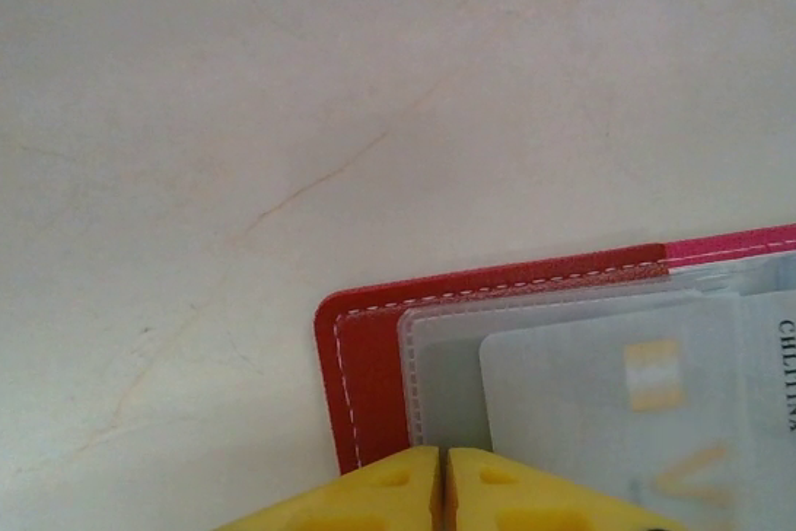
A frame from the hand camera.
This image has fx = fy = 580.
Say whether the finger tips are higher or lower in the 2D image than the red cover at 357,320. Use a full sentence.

The finger tips are lower in the 2D image.

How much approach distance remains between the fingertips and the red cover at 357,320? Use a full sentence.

The forward offset of the red cover at 357,320 from the gripper's fingertips along the gripper's axis is 0.4 in.

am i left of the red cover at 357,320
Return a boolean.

False

